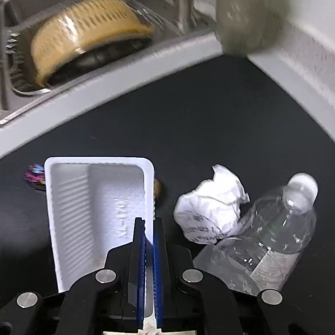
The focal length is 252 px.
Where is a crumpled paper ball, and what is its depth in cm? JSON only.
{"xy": [209, 202], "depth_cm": 18.7}
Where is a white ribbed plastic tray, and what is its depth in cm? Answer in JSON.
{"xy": [97, 207], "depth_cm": 14.9}
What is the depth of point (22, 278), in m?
0.210
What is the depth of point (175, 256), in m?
0.095
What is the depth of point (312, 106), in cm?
27.9
